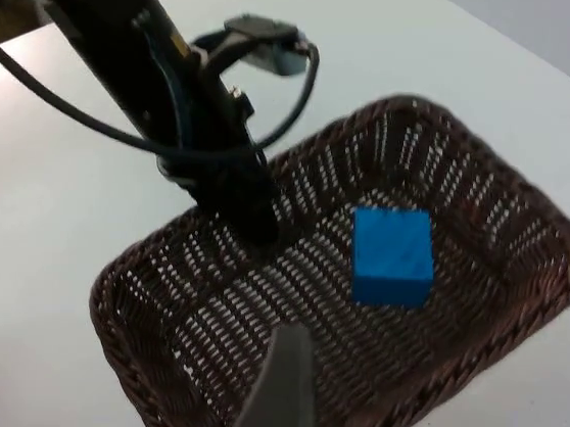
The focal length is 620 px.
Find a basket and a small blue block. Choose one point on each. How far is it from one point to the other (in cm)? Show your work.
Basket: at (189, 304), depth ~ 53.2 cm
Small blue block: at (393, 258), depth ~ 49.3 cm
Difference across the image ~ 17.1 cm
Depth difference = 53.2 - 49.3 = 3.9 cm
Distance = sqrt(difference across the image**2 + depth difference**2) = sqrt(17.1**2 + 3.9**2) = 17.5 cm
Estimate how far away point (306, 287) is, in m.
0.544
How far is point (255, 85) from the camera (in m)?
0.737
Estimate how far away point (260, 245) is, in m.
0.465
